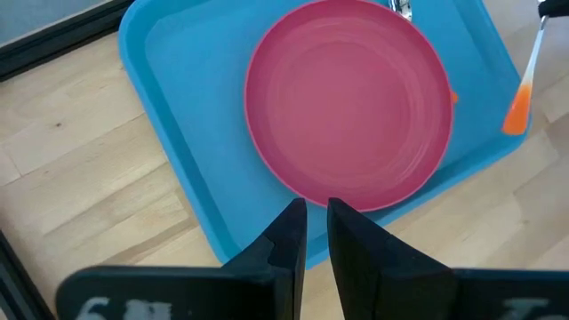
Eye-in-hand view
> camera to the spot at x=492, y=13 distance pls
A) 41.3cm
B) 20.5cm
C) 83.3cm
A)
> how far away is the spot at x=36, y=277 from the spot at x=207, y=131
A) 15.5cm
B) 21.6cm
B)
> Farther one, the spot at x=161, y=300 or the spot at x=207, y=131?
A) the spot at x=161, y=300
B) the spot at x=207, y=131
B)
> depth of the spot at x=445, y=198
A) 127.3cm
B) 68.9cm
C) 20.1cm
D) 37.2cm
D)
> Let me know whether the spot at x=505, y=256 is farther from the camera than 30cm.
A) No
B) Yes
B)
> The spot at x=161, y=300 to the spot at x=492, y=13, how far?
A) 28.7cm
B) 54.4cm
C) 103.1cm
B)
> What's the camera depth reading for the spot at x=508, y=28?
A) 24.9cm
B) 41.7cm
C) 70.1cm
B)
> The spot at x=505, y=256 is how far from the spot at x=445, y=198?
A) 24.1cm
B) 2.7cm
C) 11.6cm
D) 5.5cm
C)
